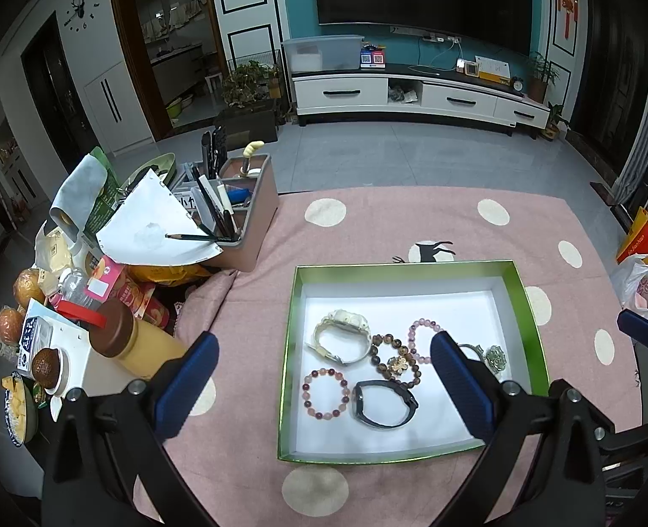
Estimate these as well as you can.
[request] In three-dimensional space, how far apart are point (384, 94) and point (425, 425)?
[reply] 176.2 centimetres
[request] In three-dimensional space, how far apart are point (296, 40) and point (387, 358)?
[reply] 169.8 centimetres
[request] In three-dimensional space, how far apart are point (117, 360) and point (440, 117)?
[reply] 205.3 centimetres
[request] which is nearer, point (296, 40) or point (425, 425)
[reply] Point (425, 425)
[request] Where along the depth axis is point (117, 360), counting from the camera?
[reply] 19.6 centimetres
